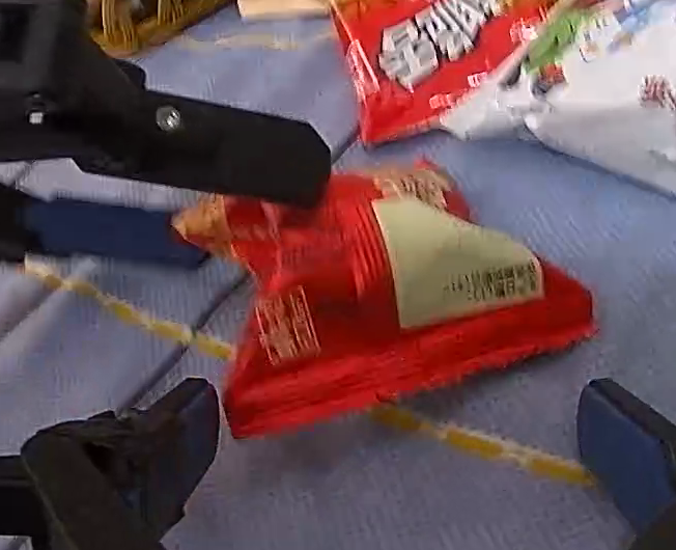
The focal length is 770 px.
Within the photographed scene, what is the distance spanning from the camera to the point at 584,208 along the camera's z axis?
8.06 inches

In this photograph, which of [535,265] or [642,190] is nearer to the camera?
[535,265]

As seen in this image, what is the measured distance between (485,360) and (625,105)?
8.1 cm

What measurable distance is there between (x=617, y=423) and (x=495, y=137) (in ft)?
0.456

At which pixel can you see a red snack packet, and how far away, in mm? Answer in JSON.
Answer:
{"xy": [398, 296], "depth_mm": 159}

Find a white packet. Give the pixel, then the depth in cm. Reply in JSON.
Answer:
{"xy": [637, 88], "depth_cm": 18.9}

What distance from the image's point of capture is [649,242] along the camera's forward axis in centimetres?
18.8

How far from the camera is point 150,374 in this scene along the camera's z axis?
0.214 m

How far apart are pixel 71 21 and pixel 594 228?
0.468 feet

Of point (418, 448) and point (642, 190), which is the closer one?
point (418, 448)

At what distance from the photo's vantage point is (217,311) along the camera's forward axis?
22.6 centimetres

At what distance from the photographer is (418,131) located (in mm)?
253

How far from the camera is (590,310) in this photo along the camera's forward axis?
0.170 metres

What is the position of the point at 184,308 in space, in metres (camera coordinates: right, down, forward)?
(-0.046, 0.010, 0.230)

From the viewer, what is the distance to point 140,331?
230 mm

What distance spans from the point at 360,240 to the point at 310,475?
5.5 cm

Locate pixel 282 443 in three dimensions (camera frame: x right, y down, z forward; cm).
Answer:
(-1.3, 4.0, 18.0)

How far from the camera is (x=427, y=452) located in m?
0.165
